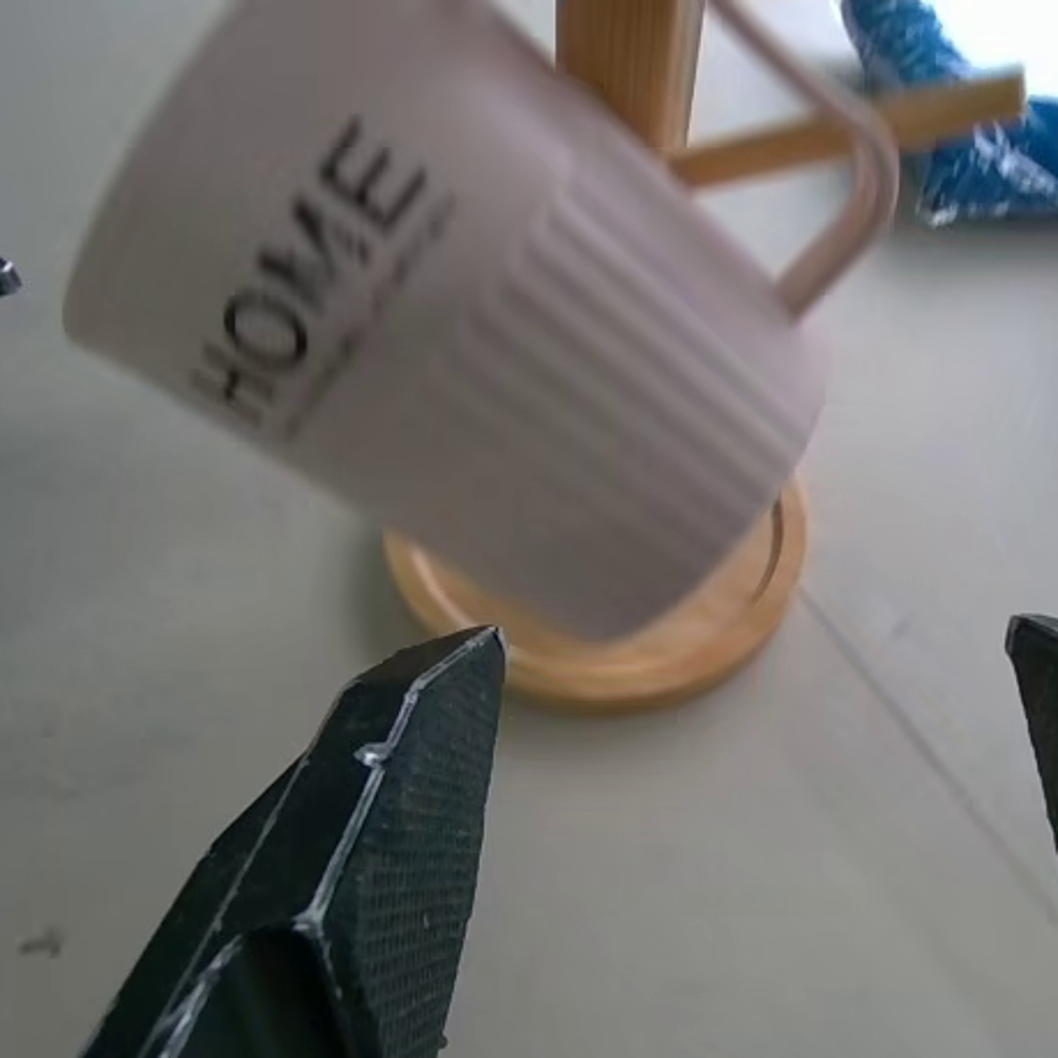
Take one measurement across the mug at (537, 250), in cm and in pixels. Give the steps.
Real size ≈ 10.5 cm
Opposite edges: (201, 48), (815, 417)
Size in the image = √((815 − 201)² + (417 − 48)²) = 716 px
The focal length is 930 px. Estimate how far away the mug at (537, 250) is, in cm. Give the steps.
Distance from the camera = focal length × real size / size in the image = 930 × 10.5 / 716 = 13.6 cm
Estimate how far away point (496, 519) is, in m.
0.149
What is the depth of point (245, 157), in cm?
11.7
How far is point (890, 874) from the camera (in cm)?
23.0
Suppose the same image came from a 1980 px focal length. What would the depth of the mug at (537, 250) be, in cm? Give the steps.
Distance from the camera = focal length × real size / size in the image = 1980 × 10.5 / 716 = 29.0 cm
